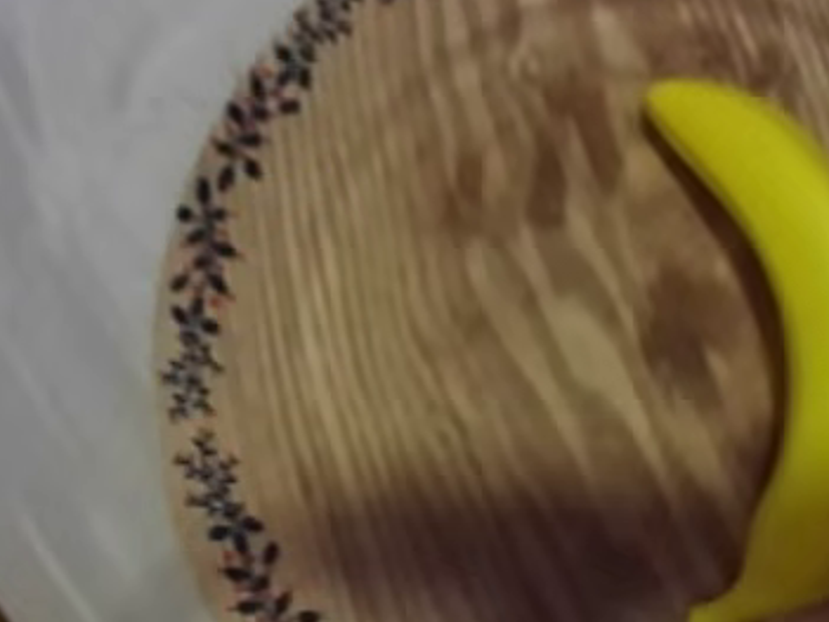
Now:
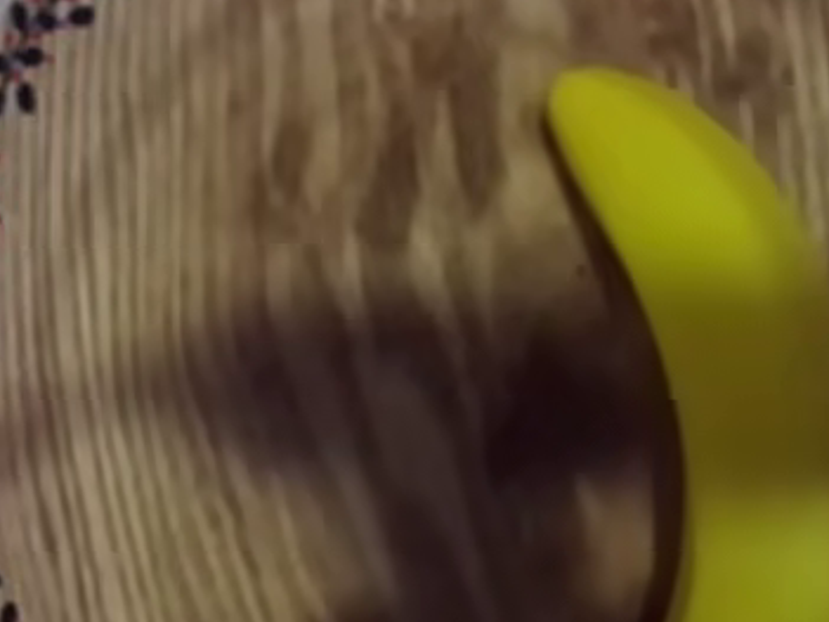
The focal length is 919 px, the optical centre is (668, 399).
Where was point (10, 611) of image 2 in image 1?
[272, 548]
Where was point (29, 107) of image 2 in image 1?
[256, 175]
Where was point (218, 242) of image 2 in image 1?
[426, 242]
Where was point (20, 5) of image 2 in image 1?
[235, 106]
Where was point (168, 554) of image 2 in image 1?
[410, 471]
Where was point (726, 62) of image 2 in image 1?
[753, 66]
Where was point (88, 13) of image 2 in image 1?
[294, 103]
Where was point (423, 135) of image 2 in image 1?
[562, 148]
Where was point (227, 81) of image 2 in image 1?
[414, 135]
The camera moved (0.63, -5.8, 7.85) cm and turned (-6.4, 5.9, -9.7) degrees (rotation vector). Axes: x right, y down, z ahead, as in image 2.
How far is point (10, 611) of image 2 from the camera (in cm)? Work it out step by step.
Same point in image 1: (272, 548)
Lens distortion: too large to triangulate
Estimated depth ≈ 18.3 cm
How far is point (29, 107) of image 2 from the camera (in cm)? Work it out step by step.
Same point in image 1: (256, 175)
Lens distortion: too large to triangulate
Estimated depth ≈ 17.6 cm
